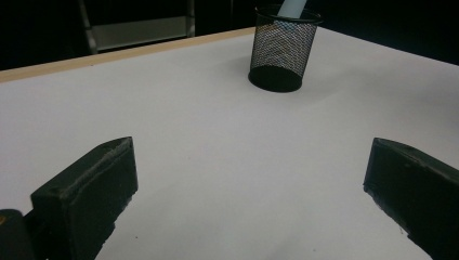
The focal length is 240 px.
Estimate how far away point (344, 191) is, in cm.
20.1
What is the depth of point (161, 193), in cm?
18.5
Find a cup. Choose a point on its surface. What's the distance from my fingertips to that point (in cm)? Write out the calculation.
Where the fingertips would meet: at (250, 143), depth ≈ 11.2 cm
Cup: at (284, 35), depth ≈ 28.7 cm
Ahead = object depth - fingertip depth = 28.7 - 11.2 = 17.5 cm
Right of the fingertips ≈ 5.8 cm
Down from the fingertips ≈ -12.3 cm
Total distance = √(ahead² + right² + down²) = √(17.5² + 5.8² + (-12.3)²) = 22.2 cm
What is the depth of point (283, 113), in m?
0.293
